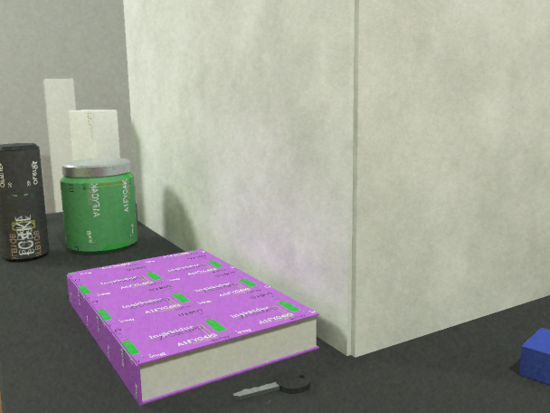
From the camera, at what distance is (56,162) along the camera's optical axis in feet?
7.807

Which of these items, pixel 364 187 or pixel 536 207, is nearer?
pixel 364 187

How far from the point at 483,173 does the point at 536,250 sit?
10.5 cm

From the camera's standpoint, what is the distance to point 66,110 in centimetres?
236.2

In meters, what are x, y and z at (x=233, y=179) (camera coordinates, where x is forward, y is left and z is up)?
(0.505, 0.039, 0.025)

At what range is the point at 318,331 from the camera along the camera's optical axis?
1.351 feet

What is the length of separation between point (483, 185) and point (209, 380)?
25.3cm

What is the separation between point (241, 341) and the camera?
36.0 centimetres

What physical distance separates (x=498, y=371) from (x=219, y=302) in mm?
200

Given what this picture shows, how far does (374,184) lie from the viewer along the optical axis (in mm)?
365

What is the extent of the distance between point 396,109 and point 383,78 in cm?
2.4

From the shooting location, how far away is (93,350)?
1.288 feet

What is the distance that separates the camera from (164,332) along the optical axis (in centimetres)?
36.0

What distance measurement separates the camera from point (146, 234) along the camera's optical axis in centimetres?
72.3

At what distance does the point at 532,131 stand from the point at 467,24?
115 millimetres

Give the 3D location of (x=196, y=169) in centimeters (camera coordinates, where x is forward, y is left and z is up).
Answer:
(58.0, 8.6, 4.0)

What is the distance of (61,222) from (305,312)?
0.537m

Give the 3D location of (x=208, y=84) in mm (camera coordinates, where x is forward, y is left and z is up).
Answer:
(528, 66, 122)

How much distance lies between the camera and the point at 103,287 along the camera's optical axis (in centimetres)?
44.6
